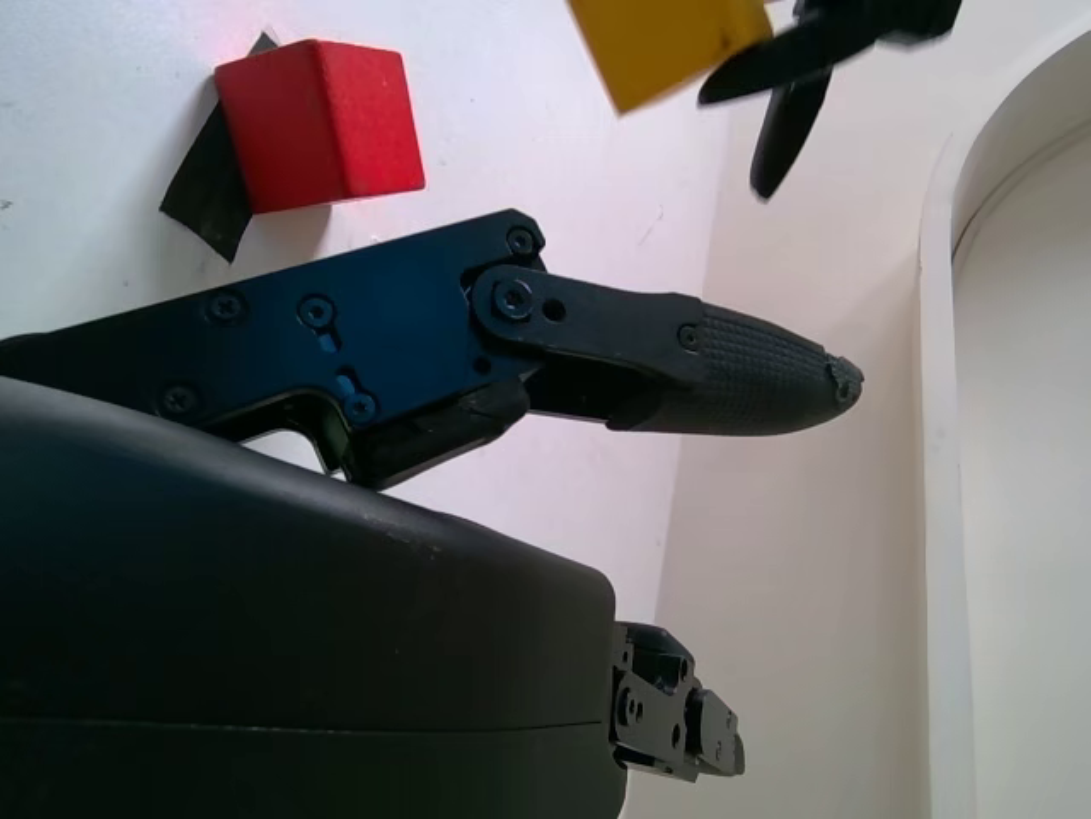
Question: How far into the scene is the red block, counting from the camera? Report lengths in cm. A rough figure will do.
Answer: 21

Question: To grasp the red block, what opening width is needed? Report lengths in cm. A rough figure will do.
Answer: 6

